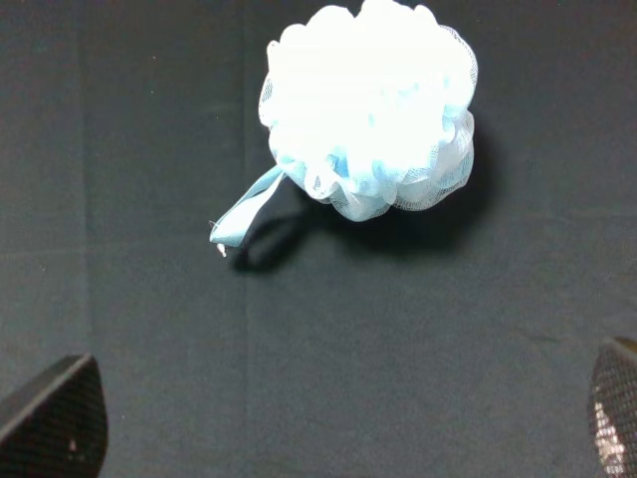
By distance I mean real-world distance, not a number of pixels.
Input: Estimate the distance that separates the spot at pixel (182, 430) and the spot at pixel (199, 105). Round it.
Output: Measured in 3D, the distance from the spot at pixel (182, 430) to the spot at pixel (199, 105) is 24 cm.
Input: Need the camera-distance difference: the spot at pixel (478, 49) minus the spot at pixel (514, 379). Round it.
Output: Along the optical axis, the spot at pixel (478, 49) is offset behind the spot at pixel (514, 379) by 12 cm.
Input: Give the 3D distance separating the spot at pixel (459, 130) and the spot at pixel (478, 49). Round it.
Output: A string stretched from the spot at pixel (459, 130) to the spot at pixel (478, 49) would measure 15 cm.
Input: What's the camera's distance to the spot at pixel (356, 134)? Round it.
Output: The spot at pixel (356, 134) lies at roughly 34 cm from the camera.
